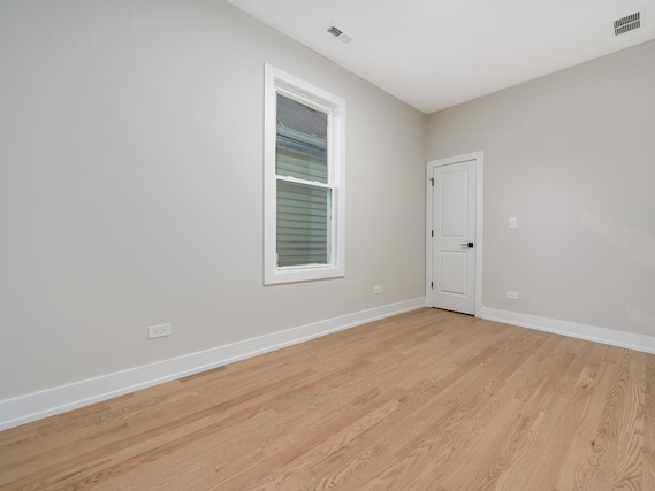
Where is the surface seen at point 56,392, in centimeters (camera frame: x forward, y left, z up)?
(173, 160, -88)

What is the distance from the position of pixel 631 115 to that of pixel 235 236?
13.3 feet

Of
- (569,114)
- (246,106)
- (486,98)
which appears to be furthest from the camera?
(486,98)

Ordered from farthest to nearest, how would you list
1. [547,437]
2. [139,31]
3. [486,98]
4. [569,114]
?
[486,98] → [569,114] → [139,31] → [547,437]

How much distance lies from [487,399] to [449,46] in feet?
10.5

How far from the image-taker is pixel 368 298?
139 inches

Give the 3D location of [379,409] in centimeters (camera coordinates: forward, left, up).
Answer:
(168, -32, -101)

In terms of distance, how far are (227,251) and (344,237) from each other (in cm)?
136

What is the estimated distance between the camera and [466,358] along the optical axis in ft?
7.85

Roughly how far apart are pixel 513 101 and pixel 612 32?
3.32ft

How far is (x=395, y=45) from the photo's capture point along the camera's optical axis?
2.78m

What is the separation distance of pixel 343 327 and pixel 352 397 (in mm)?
1390

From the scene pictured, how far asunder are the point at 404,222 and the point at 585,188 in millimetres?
2042

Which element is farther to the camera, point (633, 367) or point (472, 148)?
point (472, 148)

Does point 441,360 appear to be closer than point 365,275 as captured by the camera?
Yes

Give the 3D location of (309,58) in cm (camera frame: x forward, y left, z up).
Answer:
(290, 18, 196)

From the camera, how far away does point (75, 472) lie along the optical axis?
1.29 metres

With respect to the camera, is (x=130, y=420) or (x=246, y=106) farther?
(x=246, y=106)

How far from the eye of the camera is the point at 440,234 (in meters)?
4.19

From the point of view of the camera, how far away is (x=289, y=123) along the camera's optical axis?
2.90 m

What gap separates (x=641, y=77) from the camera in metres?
2.57

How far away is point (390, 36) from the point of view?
2.65m

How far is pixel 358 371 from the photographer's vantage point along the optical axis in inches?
85.3
